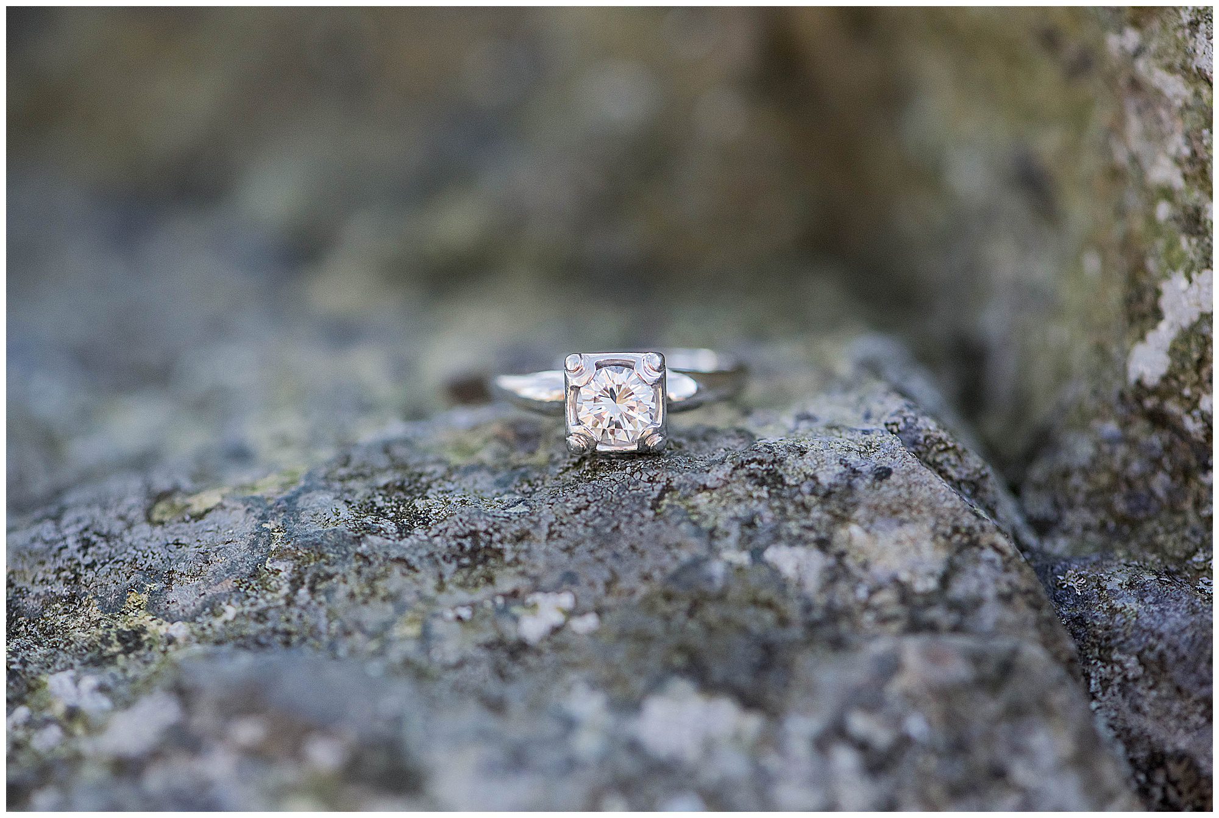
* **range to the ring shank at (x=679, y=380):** 3.7 in.
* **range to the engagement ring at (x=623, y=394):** 3.4 in.
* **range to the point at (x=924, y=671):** 2.8 in.
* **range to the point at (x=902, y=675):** 2.8 in.
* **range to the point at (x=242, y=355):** 4.7 in.
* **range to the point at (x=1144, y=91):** 3.5 in.
